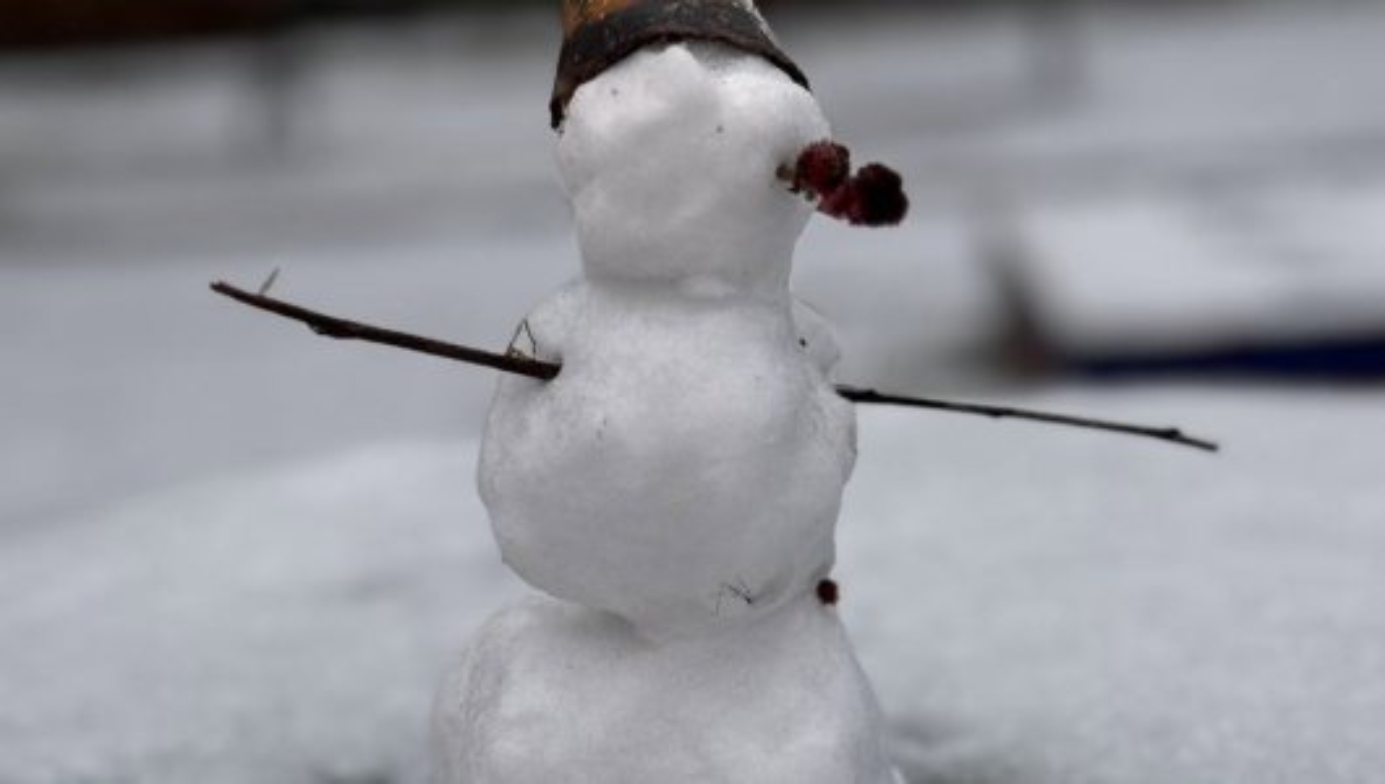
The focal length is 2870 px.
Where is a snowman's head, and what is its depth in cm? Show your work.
Pixel: (688, 168)
Edge pixels: (576, 210), (821, 116)
Size in pixels = √((821 - 576)² + (210 - 116)²) = 262 px
True size ≈ 4.0 cm
Depth = focal length · true size / size in pixels = 2870 · 4.0 / 262 = 43.8 cm
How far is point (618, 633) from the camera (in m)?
0.466
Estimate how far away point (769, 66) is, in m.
0.444
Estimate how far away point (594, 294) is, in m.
0.451
